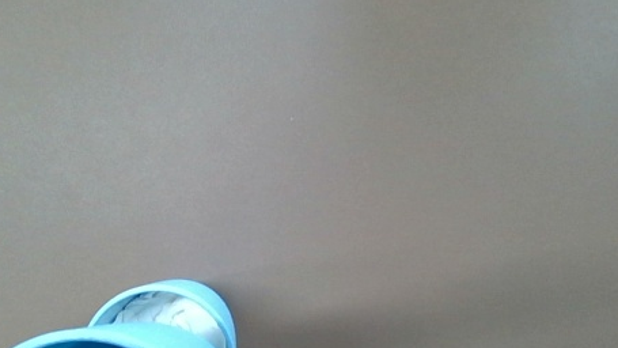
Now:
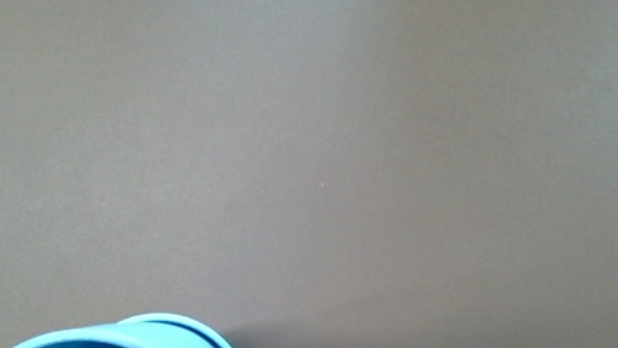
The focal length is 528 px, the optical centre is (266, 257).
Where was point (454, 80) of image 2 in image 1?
[408, 24]
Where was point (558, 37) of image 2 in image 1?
out of view
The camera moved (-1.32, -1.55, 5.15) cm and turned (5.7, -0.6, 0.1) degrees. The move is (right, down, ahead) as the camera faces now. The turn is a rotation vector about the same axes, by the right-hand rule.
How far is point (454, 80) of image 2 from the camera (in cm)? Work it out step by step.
In image 1: (408, 24)
Lens distortion: small
With the camera's turn undone = (408, 24) rotated by (-5.7, 0.6, -0.1) degrees = (408, 84)
Parallax in x = 408 - 454 = -46 px
Pixels from centre = 408 - 266 = 142 px
Depth = (focal length * move right - pixels from centre * move ahead) / parallax = (528 * (-1.32) - 142 * 5.15) / (-46) = (-696.96 - 731.3) / (-46) = -1428.26 / (-46) = 31.0 cm
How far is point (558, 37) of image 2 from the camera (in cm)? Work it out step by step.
In image 1: out of view, so can't triangulate
Estimated depth ≈ 31.2 cm
